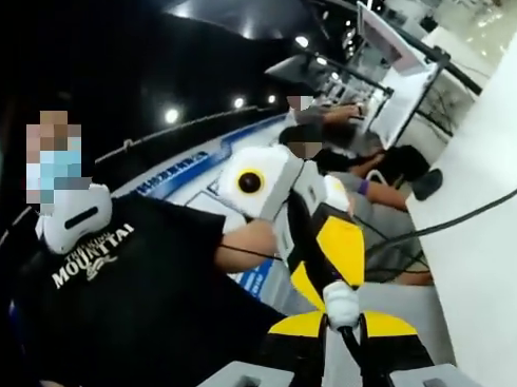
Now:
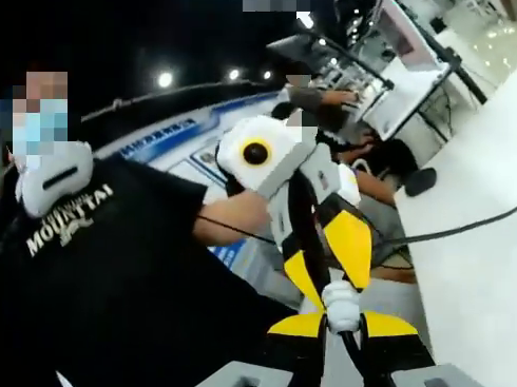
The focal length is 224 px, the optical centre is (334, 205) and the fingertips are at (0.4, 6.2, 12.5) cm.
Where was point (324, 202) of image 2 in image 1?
[315, 213]
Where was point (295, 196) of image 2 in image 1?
[294, 214]
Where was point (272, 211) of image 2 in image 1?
[277, 231]
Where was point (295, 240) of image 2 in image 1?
[299, 254]
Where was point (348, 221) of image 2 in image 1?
[337, 226]
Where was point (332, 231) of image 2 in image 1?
[324, 237]
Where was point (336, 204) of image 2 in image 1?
[324, 212]
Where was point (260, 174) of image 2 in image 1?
[258, 200]
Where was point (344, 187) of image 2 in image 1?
[331, 195]
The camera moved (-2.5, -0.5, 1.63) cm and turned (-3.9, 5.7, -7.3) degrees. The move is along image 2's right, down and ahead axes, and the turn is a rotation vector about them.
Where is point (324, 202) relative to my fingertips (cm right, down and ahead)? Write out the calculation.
Same point in image 1: (315, 213)
Lens distortion: small
Without the rotation = (315, 213) rotated by (3.9, -5.7, 7.3) degrees = (292, 194)
Parallax in x = 292 - 324 = -32 px
Pixels from centre = 292 - 334 = -42 px
Depth = (focal length * move right - pixels from centre * move ahead) / parallax = (224 * (-2.5) - (-42) * 1.63) / (-32) = (-560 - (-68.46)) / (-32) = -491.54 / (-32) = 15.4 cm
Right of the camera = (x - centre x) * depth / focal length = (324 - 334) * 15.4 / 224 = -0.7 cm
Down from the camera = (y - centre y) * depth / focal length = (202 - 205) * 15.4 / 224 = -0.2 cm
Offset = (right, down, depth) - fingertips = (-0.7, -0.2, 15.4) - (0.4, 6.2, 12.5) = (-1.1, -6.4, 2.9) cm
Between the fingers? no
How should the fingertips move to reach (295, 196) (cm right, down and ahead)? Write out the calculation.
Same point in image 1: (294, 214)
Lens distortion: small
Without the rotation = (294, 214) rotated by (3.9, -5.7, 7.3) degrees = (271, 192)
Parallax in x = 271 - 295 = -24 px
Pixels from centre = 271 - 334 = -63 px
Depth = (focal length * move right - pixels from centre * move ahead) / parallax = (224 * (-2.5) - (-63) * 1.63) / (-24) = (-560 - (-102.69)) / (-24) = -457.31 / (-24) = 19.1 cm
Right of the camera = (x - centre x) * depth / focal length = (295 - 334) * 19.1 / 224 = -3.3 cm
Down from the camera = (y - centre y) * depth / focal length = (196 - 205) * 19.1 / 224 = -0.8 cm
Offset = (right, down, depth) - fingertips = (-3.3, -0.8, 19.1) - (0.4, 6.2, 12.5) = (-3.7, -7.0, 6.6) cm
Between the fingers? no
